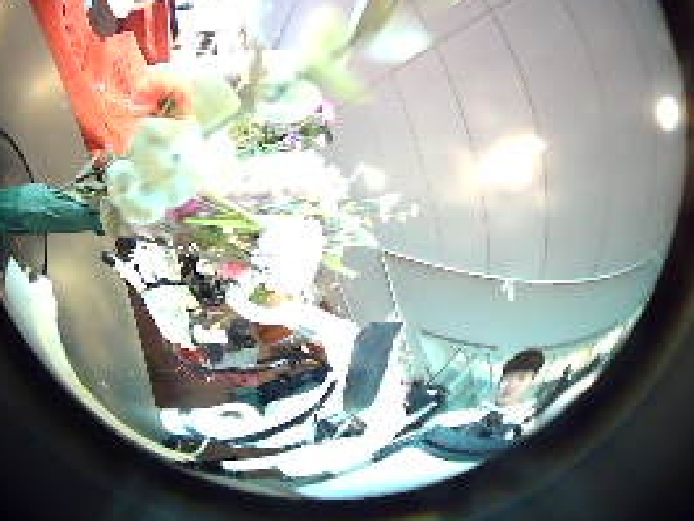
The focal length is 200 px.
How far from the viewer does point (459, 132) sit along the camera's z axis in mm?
1423

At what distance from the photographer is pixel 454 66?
1026 mm

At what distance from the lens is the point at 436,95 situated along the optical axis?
133.4cm

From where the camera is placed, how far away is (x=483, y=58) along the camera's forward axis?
0.829 m

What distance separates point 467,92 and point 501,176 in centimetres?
79.0

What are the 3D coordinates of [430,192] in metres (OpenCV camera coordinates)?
(0.933, -0.656, 2.069)

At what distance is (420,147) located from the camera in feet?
6.003

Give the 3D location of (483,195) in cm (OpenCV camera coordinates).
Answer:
(126.6, -43.7, 163.0)

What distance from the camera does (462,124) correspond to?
53.52 inches

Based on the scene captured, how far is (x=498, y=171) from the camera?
139.2cm

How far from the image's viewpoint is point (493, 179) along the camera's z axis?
57.72 inches

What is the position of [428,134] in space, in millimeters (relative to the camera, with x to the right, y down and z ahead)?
(877, -1149, 1669)

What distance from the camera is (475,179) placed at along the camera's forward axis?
1602 millimetres
